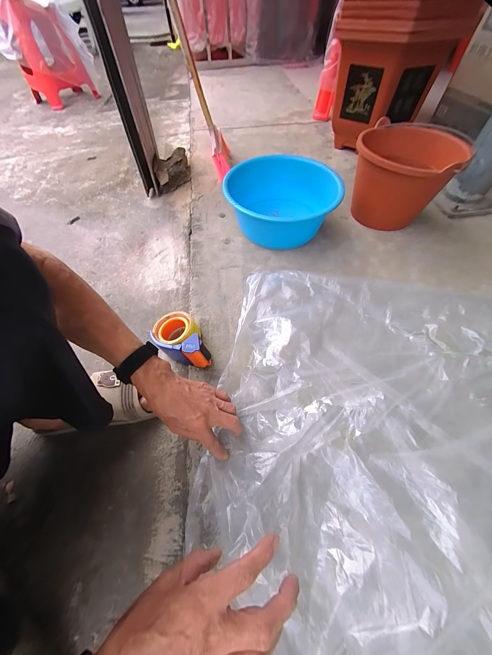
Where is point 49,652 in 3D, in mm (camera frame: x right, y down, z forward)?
(-238, 395, 295)

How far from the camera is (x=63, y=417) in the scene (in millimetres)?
358

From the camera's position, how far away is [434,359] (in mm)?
486

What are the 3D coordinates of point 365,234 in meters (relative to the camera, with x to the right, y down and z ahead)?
(0.356, -0.278, 0.723)

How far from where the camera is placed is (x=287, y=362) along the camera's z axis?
1.595 ft

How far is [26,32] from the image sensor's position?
1.322 meters

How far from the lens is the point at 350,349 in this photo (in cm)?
51.6

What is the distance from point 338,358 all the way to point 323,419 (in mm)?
134

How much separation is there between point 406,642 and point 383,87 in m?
1.350

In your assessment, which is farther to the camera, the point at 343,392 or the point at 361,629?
the point at 343,392

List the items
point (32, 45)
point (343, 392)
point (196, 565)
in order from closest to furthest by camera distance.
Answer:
point (196, 565) < point (343, 392) < point (32, 45)

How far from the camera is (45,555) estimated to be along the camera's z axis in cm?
36.0

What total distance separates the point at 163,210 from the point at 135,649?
0.956 metres

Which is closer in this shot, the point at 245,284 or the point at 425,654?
the point at 425,654

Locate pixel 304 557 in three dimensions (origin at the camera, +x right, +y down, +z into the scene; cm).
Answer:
(8.1, 32.0, 33.8)

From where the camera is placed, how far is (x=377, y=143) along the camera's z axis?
70.0cm

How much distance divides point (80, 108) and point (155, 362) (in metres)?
2.113

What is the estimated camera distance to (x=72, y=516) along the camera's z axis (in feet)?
1.263

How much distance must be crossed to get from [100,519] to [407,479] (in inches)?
18.77

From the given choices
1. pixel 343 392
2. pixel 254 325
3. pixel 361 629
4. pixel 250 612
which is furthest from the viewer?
pixel 254 325

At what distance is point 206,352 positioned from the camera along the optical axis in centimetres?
48.1

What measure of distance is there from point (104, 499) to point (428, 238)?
98.9cm

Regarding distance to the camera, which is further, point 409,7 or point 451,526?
point 409,7
